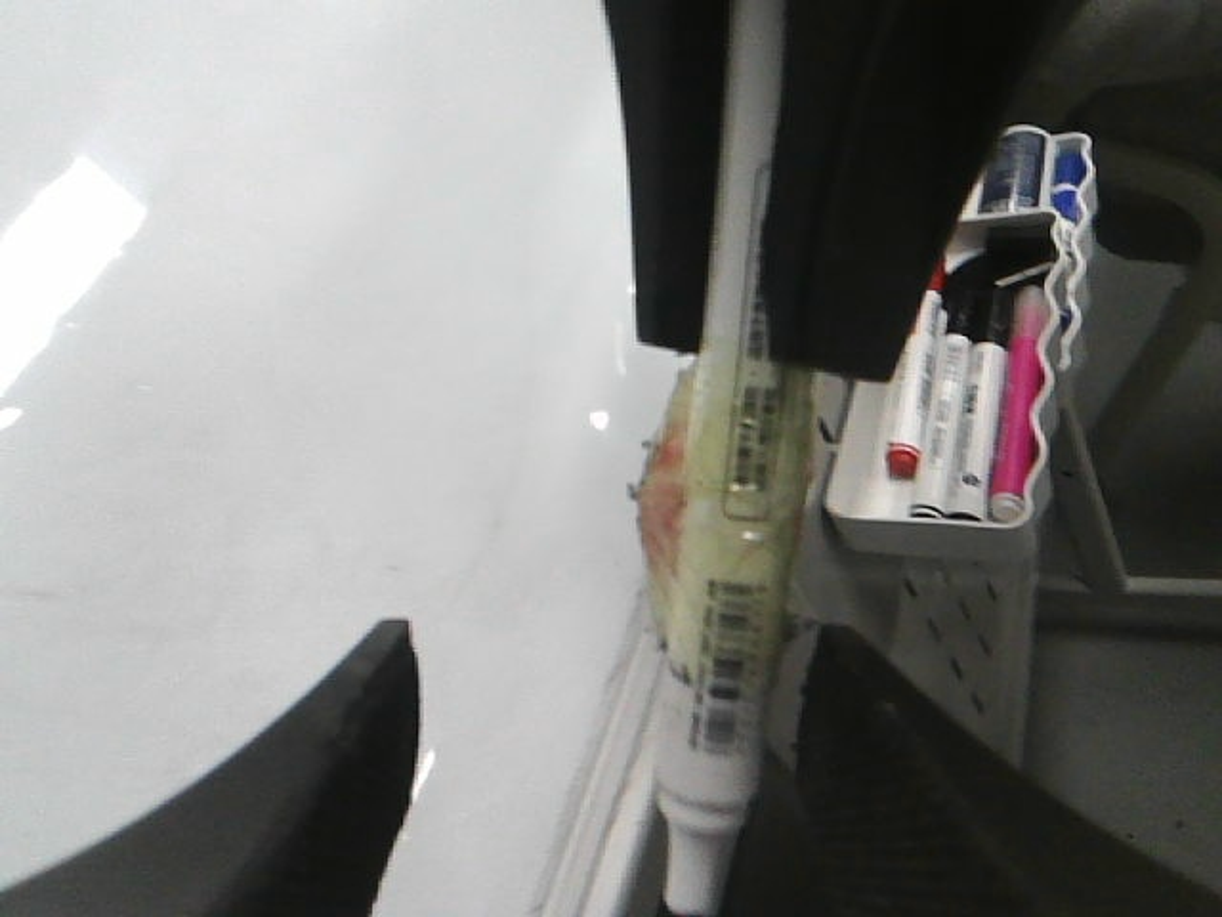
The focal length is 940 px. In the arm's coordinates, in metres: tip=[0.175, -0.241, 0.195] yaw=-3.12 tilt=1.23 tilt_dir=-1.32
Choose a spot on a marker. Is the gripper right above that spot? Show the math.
Marker: at (1016, 440)
Where the gripper would land: (681, 753)
Offset right in the image ≈ 0.055 m
Offset up in the image ≈ 0.232 m
Image right, in the arm's axes = (cos(yaw), sin(yaw)) = (cos(-3.12), sin(-3.12)) = (-1.000, -0.022)
Image up, in the arm's axes = (-sin(yaw), cos(yaw)) = (0.022, -1.000)
Move = offset right · image right + offset up · image up = 0.055 · (-1.000, -0.022) + 0.232 · (0.022, -1.000) = (-0.050, -0.233) m
New position = tip + move = (0.175, -0.241) + (-0.050, -0.233) = (0.125, -0.474) m
Distance to move = √((-0.050)² + (-0.233)²) = 0.238 m
Lined up (within 0.02 m)? 0.238 ≥ 0.02, so no
